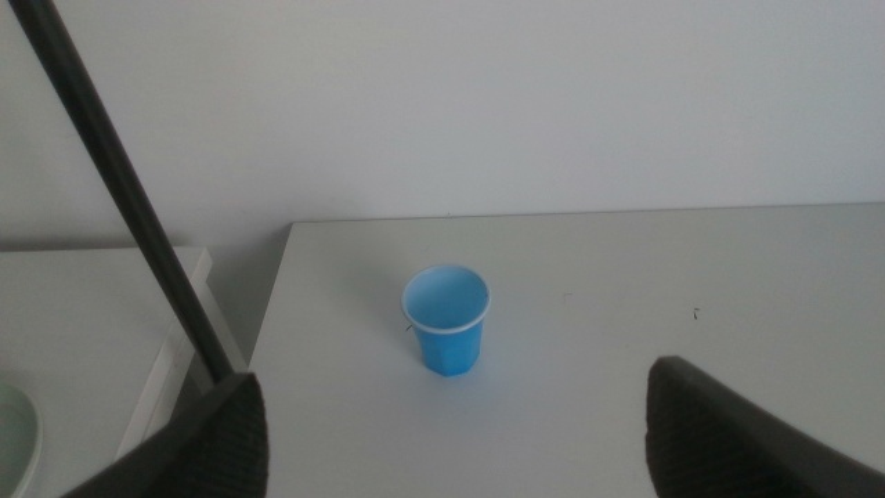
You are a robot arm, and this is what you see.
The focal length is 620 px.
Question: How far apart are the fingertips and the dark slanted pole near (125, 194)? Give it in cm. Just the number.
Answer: 36.7

